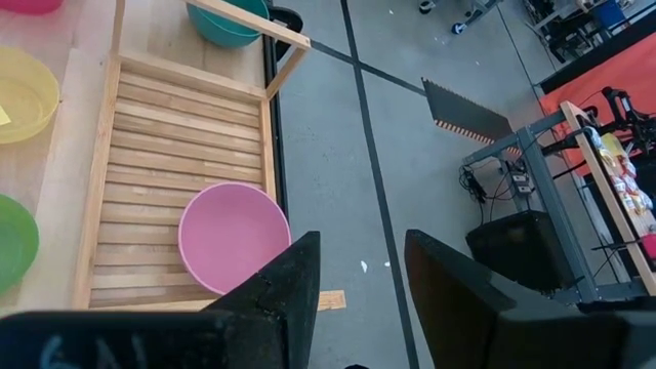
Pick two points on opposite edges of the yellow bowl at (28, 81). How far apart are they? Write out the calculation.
True size ≈ 9.8 cm
Opposite edges: (29, 55), (29, 137)
Size in pixels = 137 − 55 = 82 px
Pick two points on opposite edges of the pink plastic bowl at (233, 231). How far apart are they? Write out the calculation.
True size ≈ 13.8 cm
Opposite edges: (185, 265), (270, 199)
Size in pixels = √((270 − 185)² + (265 − 199)²) = 108 px
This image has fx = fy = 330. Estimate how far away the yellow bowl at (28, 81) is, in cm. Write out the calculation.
Distance from the camera = focal length × true size / size in pixels = 330 × 9.8 / 82 = 39.4 cm
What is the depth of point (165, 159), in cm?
48.3
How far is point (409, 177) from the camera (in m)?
2.253
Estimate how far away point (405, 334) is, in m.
1.713
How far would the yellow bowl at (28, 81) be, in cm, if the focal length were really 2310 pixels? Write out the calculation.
Distance from the camera = focal length × true size / size in pixels = 2310 × 9.8 / 82 = 276.1 cm
